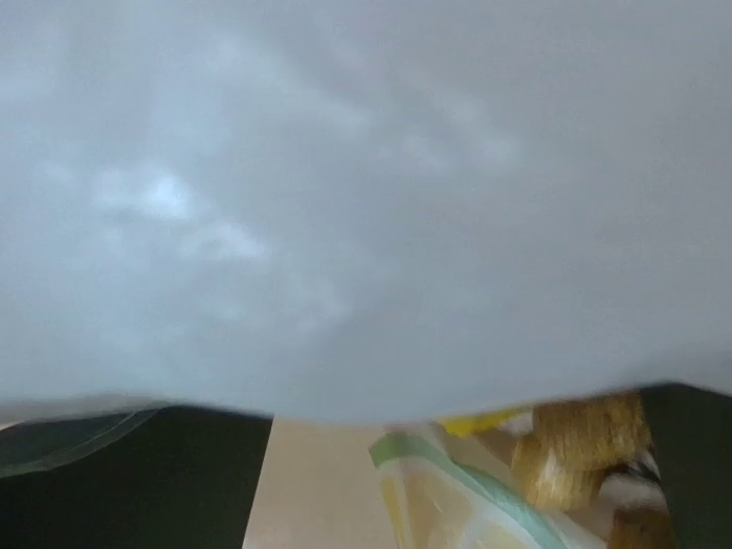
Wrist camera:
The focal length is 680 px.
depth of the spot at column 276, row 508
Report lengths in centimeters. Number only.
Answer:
22.3
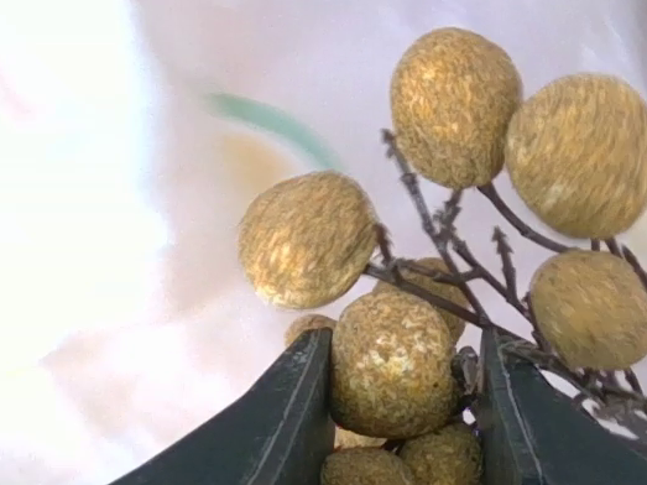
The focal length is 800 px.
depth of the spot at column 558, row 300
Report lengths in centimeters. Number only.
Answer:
13.7
